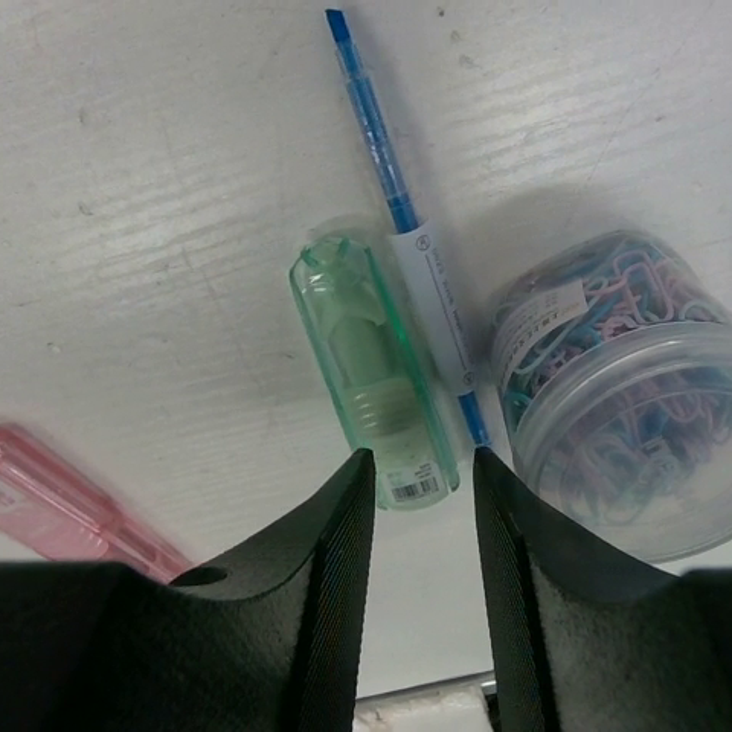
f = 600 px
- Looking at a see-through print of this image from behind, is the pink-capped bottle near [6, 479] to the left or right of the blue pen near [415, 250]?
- right
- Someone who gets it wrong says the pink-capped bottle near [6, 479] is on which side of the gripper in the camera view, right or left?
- right
